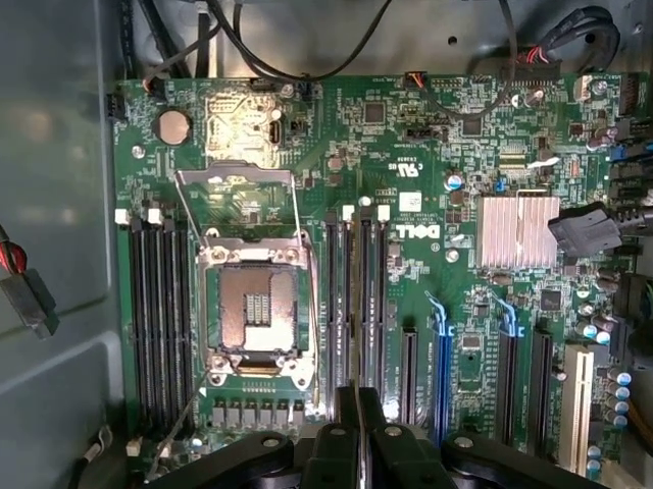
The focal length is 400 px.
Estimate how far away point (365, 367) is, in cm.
25.6
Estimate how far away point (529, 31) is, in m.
0.24
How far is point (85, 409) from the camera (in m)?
0.24
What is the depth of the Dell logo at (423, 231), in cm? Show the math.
Actual size ≈ 2.6 cm
Opposite edges: (397, 231), (440, 231)
Size in the image = 440 - 397 = 43 px
Depth = focal length * actual size / size in the image = 400 * 2.6 / 43 = 24.2 cm
